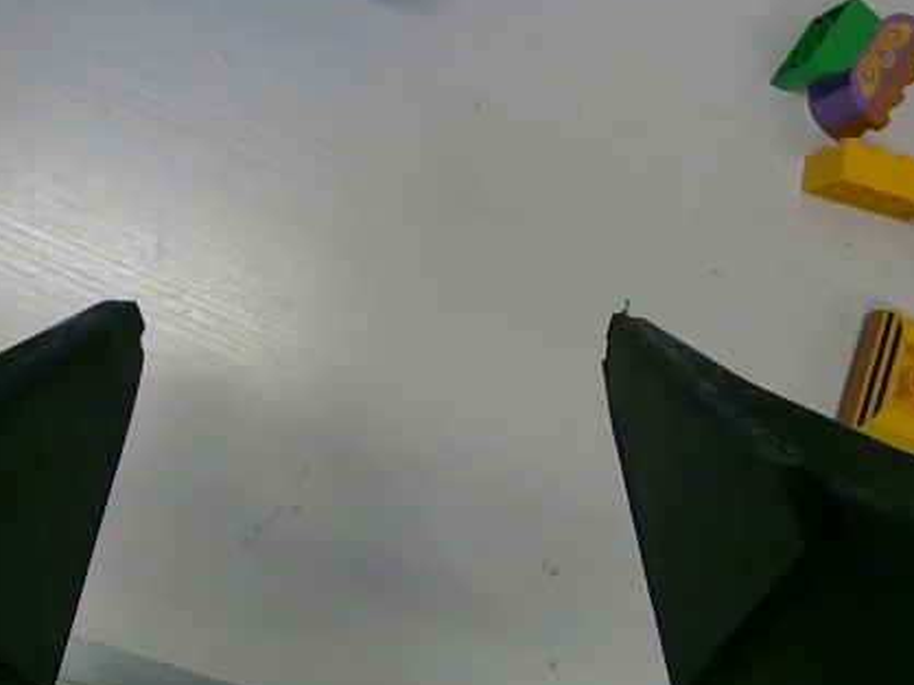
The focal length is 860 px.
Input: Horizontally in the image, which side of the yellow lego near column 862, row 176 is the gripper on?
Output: Left
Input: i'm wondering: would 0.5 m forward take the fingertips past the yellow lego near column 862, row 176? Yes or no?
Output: Yes
